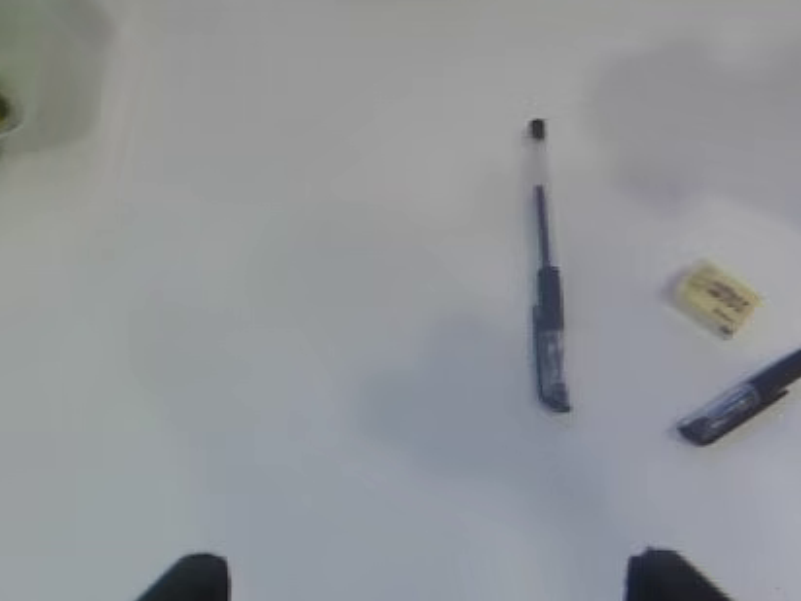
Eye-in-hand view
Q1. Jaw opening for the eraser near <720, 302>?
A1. 1.3 inches.

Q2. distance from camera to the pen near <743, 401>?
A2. 15.8 inches.

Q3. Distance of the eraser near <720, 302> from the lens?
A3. 16.5 inches.

